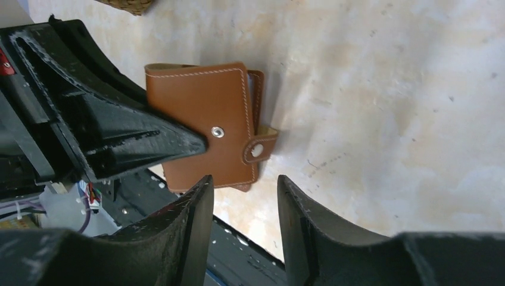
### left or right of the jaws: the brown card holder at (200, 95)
The answer is left.

